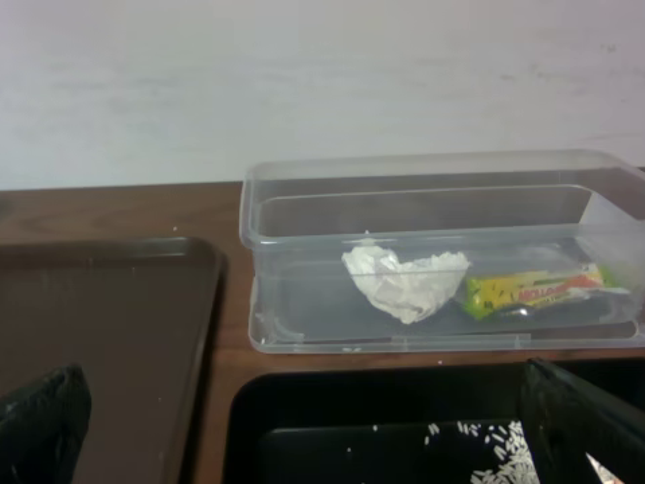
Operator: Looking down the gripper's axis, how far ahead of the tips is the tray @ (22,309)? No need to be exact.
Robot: The along-axis distance from the fingertips to the tray @ (22,309) works out to 0.25m.
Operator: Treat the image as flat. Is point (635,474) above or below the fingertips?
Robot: Point (635,474) appears below the fingertips in the image.
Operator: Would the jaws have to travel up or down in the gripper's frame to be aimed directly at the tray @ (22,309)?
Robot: In gripper coordinates, the vertical direction toward the tray @ (22,309) is down.
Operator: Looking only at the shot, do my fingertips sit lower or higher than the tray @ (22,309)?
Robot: The fingertips are lower in the shot.
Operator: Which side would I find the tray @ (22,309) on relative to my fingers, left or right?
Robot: In this image, the tray @ (22,309) sits on the gripper's left.
